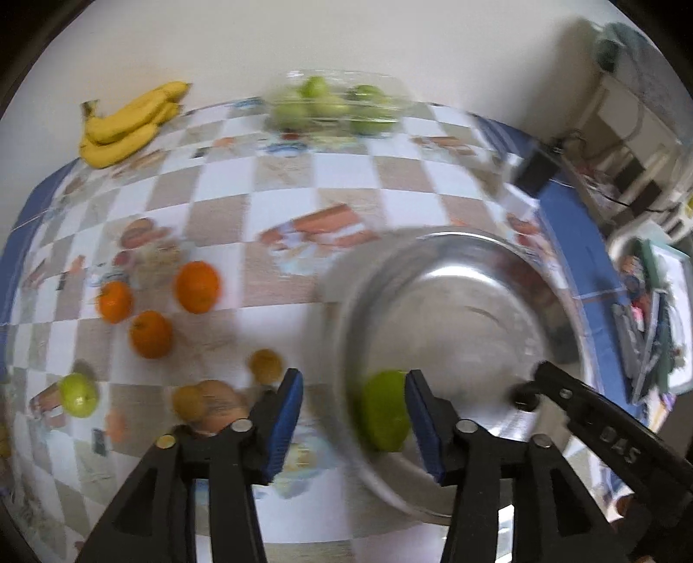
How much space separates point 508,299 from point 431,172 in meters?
0.172

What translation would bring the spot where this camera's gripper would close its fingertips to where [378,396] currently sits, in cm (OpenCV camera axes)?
(1.7, 2.0, 2.3)

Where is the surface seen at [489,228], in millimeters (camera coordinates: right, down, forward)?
(153, -84, 257)

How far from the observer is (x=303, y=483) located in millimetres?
151

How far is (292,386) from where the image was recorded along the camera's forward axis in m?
0.101

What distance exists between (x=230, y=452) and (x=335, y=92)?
1.417 ft

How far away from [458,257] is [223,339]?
0.204m

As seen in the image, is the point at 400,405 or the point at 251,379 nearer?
the point at 400,405

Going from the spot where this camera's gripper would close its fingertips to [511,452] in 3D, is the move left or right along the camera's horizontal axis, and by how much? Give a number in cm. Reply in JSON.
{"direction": "right", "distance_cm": 5.1}

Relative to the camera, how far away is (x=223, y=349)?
0.181m

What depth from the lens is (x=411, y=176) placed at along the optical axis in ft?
0.890

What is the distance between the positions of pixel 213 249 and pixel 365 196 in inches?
6.03

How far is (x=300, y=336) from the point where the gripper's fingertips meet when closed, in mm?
72

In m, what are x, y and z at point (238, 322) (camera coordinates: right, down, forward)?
(-0.086, 0.013, 0.190)

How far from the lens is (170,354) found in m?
0.173

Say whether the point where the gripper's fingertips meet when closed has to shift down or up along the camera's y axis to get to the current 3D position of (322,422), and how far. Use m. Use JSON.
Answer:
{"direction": "down", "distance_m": 0.046}

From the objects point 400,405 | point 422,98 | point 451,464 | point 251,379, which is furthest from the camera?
point 422,98

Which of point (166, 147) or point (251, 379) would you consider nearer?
point (251, 379)

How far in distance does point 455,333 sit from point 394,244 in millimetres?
87

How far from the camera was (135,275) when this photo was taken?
0.627 feet

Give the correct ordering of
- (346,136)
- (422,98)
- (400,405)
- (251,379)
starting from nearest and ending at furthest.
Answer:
1. (400,405)
2. (251,379)
3. (346,136)
4. (422,98)

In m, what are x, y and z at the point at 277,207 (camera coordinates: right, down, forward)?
(-0.069, -0.091, 0.232)

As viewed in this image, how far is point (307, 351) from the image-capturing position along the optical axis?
18.8 cm

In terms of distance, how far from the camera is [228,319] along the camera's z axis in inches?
7.46

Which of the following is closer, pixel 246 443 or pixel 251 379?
pixel 246 443

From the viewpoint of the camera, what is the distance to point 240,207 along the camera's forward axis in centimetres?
22.9

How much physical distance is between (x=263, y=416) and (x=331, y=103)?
307 millimetres
